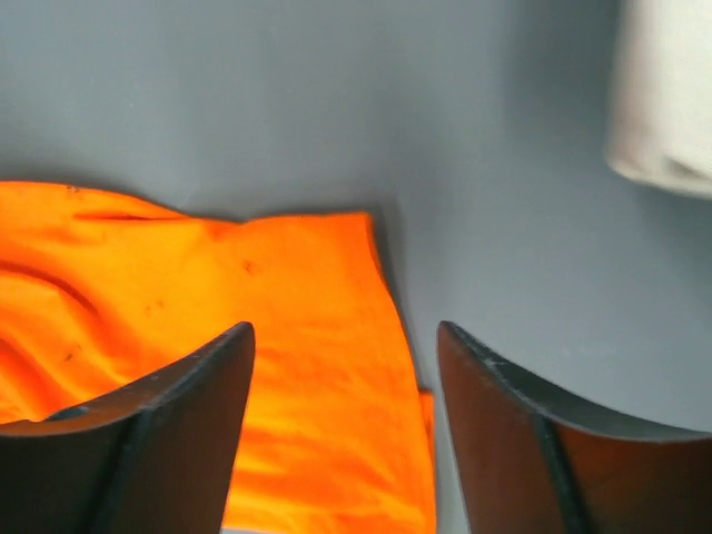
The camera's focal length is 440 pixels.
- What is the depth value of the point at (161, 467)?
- Approx. 7.6 centimetres.
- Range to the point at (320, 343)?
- Approx. 25.5 centimetres.
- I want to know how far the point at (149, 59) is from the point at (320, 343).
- Approx. 18.7 centimetres.
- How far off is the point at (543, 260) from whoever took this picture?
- Approx. 21.9 centimetres.
